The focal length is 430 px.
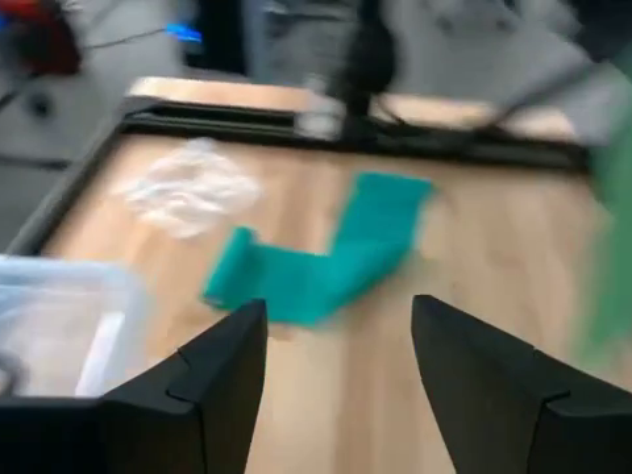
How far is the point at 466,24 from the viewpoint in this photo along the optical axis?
302.5cm

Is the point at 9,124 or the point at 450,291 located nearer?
the point at 450,291

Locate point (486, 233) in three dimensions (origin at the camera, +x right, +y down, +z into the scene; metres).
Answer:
(0.221, -0.004, 0.564)

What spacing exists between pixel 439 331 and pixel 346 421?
0.342 metres

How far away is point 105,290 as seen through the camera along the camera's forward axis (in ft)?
0.950

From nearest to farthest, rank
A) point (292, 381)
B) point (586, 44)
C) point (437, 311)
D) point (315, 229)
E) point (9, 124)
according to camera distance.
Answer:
point (437, 311), point (586, 44), point (292, 381), point (315, 229), point (9, 124)

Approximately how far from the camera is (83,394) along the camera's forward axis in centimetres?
24.4

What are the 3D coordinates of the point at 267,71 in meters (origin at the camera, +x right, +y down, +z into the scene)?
(-0.278, -0.949, 2.439)

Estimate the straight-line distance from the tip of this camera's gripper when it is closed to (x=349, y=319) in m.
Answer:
0.368

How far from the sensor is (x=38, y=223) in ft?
1.717

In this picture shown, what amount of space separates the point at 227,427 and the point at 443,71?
9.063 ft

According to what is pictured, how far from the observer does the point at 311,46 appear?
8.828ft

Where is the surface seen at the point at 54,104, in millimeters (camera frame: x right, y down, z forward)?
(-1348, -683, 2124)

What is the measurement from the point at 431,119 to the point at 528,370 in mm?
702

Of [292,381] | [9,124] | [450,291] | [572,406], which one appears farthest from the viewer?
[9,124]

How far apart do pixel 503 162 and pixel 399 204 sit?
0.635ft

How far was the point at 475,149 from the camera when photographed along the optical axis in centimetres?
65.5

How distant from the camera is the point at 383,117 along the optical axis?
2.275 feet

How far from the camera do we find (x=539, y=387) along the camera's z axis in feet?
0.202

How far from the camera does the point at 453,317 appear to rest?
0.090m

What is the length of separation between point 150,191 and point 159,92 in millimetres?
252

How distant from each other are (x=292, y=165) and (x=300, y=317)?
0.269 m

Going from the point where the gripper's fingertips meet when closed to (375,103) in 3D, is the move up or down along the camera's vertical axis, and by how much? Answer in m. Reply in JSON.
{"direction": "up", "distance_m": 0.212}

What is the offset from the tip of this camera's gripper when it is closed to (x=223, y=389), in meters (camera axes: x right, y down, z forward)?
(-0.020, 0.004, -0.043)

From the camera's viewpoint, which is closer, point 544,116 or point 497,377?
point 497,377

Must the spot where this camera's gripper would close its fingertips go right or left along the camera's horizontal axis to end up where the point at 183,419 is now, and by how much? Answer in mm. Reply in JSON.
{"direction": "left", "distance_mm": 21}

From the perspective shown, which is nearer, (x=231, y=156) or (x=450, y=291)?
(x=450, y=291)
